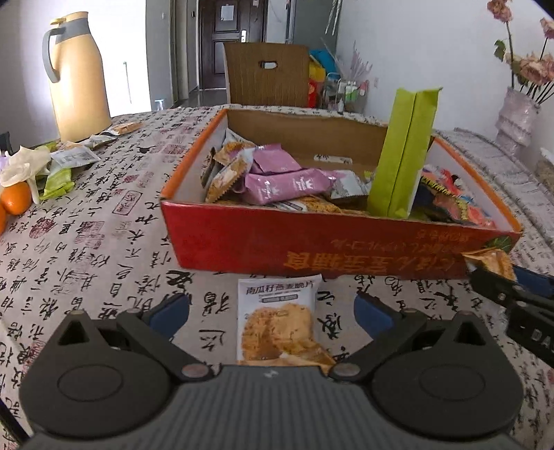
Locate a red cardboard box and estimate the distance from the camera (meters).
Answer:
[311,242], 0.174 meters

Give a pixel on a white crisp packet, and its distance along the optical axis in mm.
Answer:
(277,322), 163 mm

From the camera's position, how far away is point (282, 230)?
6.60 inches

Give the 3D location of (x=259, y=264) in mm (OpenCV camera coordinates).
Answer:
(-10, 25, 195)

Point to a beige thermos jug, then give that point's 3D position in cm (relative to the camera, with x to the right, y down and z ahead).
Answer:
[76, 80], at (-40.7, -31.5, 34.9)

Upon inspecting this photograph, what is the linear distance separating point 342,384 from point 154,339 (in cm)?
5.6

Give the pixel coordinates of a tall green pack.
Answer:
(405,152)

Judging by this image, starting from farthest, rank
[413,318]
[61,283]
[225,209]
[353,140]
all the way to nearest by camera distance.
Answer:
[353,140] > [61,283] > [225,209] > [413,318]

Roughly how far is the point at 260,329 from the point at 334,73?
2589 millimetres

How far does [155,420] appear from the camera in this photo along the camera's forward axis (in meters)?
0.038

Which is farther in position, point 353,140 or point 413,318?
point 353,140

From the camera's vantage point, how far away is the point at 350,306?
0.188 m

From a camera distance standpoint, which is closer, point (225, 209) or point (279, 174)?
point (225, 209)

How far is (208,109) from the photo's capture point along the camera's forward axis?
22.01 inches

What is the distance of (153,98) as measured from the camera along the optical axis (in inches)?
89.70

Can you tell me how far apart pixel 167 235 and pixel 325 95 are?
7.332ft

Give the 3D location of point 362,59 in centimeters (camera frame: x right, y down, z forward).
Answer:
(75.7, -145.2, 173.7)

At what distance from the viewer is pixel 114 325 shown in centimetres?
7.7

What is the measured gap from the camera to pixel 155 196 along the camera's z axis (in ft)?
0.930

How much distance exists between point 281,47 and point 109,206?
106.8 centimetres

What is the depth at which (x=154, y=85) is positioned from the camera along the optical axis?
2.244 metres
